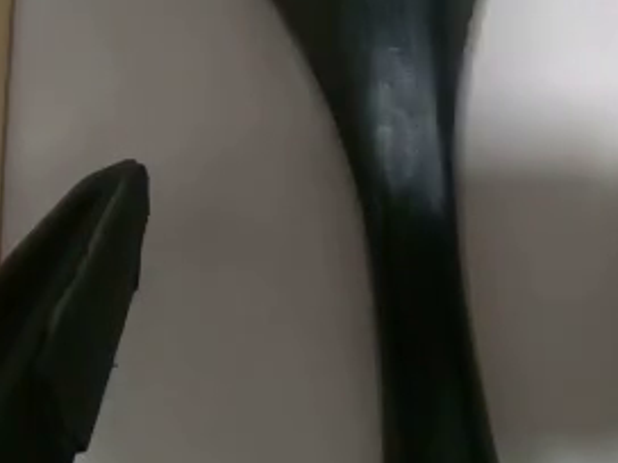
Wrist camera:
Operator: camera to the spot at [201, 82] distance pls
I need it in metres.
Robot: 0.148 metres
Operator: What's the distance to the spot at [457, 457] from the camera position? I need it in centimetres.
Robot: 13.1 centimetres
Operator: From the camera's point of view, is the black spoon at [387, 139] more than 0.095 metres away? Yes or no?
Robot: Yes
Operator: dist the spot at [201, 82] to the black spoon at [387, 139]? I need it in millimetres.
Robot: 42 millimetres
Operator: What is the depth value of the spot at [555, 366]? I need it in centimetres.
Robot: 14.4 centimetres
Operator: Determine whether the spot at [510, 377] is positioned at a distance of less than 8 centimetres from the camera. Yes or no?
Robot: No
